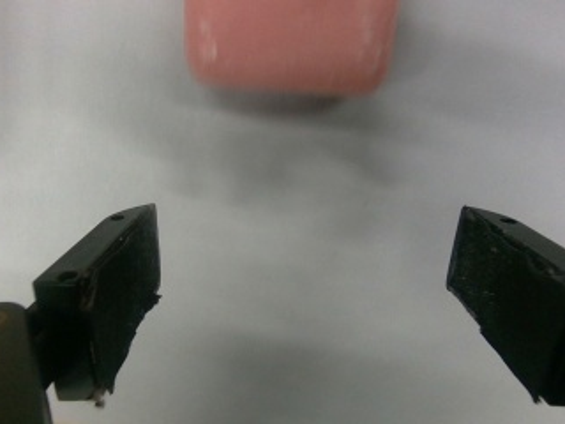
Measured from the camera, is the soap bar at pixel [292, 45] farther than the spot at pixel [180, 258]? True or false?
false
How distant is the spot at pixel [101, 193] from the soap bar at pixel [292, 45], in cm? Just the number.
8.4
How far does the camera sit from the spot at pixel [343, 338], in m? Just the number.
0.161
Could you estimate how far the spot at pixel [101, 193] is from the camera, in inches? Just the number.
5.2
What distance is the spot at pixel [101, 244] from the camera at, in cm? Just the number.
7.4
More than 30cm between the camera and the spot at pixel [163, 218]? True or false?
false
